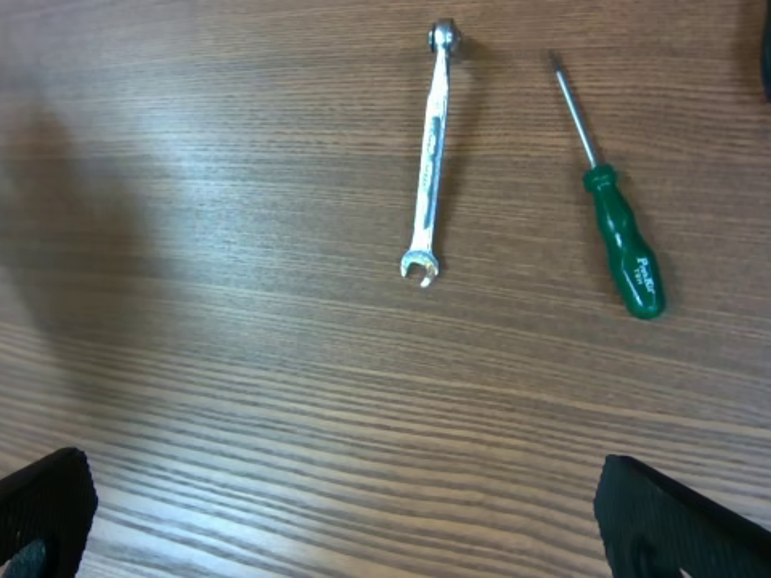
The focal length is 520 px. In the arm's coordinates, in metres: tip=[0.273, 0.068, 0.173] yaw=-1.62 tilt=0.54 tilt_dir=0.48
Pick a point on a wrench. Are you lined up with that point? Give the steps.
Wrench: at (442, 39)
Where the gripper would land: (449, 364)
Error right in the picture ≈ 0.001 m
Error up in the picture ≈ 0.158 m
Picture right, in the arm's axes = (cos(yaw), sin(yaw)) = (cos(-1.62), sin(-1.62)) = (-0.049, -0.999)
Picture up, in the arm's axes = (-sin(yaw), cos(yaw)) = (0.999, -0.049)
Move = error right × picture right + error up × picture up = 0.001 × (-0.049, -0.999) + 0.158 × (0.999, -0.049) = (0.158, -0.009) m
Target = tip + move = (0.273, 0.068) + (0.158, -0.009) = (0.431, 0.059) m
Length of the move = √(0.158² + (-0.009)²) = 0.158 m
Lined up (within 0.02 m)? 0.158 ≥ 0.02, so no
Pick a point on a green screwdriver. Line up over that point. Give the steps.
Green screwdriver: at (632, 257)
Where the gripper would land: (449, 364)
Error right in the picture ≈ 0.083 m
Error up in the picture ≈ 0.053 m
Picture right, in the arm's axes = (cos(yaw), sin(yaw)) = (cos(-1.62), sin(-1.62)) = (-0.049, -0.999)
Picture up, in the arm's axes = (-sin(yaw), cos(yaw)) = (0.999, -0.049)
Move = error right × picture right + error up × picture up = 0.083 × (-0.049, -0.999) + 0.053 × (0.999, -0.049) = (0.049, -0.086) m
Target = tip + move = (0.273, 0.068) + (0.049, -0.086) = (0.322, -0.018) m
Length of the move = √(0.049² + (-0.086)²) = 0.099 m
Already lined up (within 0.02 m)? 0.099 ≥ 0.02, so no
